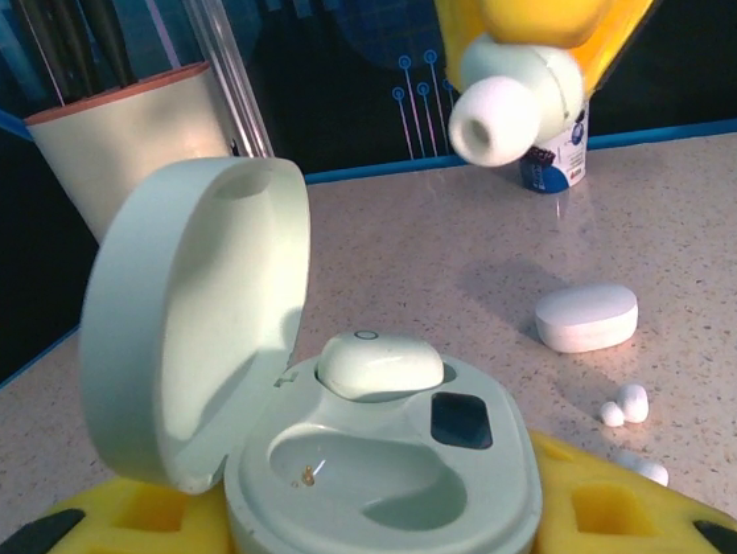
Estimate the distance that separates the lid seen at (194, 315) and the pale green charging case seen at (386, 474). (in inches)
1.3 in.
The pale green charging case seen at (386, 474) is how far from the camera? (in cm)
6.6 cm.
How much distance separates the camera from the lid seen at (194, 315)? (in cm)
7.2 cm.
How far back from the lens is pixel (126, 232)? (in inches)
2.0 in.
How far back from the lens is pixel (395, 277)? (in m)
0.450 m.
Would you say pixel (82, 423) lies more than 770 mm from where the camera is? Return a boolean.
False
